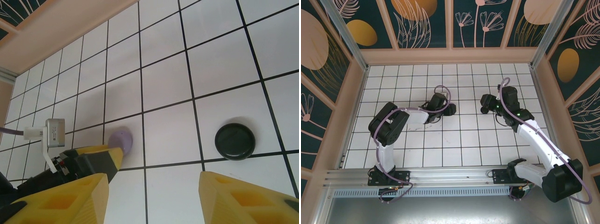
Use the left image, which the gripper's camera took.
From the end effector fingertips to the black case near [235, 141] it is 17.9cm.
